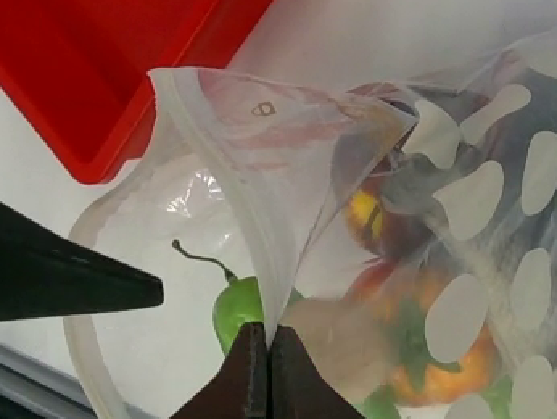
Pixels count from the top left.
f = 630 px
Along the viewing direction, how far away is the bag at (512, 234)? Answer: 0.247 m
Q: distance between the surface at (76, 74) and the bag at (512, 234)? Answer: 0.347 m
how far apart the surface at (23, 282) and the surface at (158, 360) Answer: 0.309 m
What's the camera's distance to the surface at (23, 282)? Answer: 0.193 m
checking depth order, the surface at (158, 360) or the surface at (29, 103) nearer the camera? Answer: The surface at (29, 103)
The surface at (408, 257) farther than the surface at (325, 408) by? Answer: 0.132 m
